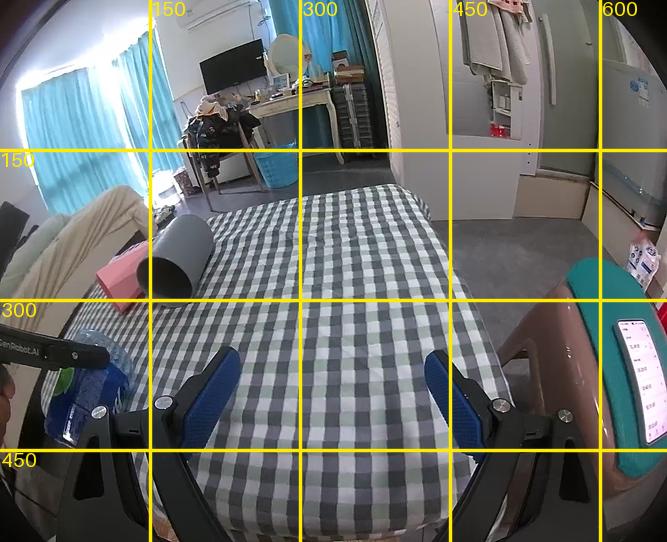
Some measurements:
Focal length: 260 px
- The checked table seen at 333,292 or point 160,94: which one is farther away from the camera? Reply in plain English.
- It's point 160,94.
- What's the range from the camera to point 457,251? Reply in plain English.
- 100.8 cm.
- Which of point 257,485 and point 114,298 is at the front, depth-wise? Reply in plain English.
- Point 257,485 is closer to the camera.
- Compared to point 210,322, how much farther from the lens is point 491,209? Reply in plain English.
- 87.6 cm behind.
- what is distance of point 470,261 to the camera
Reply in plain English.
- The depth is 94.8 cm.
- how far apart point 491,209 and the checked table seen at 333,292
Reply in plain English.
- roughly 124.3 cm
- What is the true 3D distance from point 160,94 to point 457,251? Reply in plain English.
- Roughly 358.2 cm.
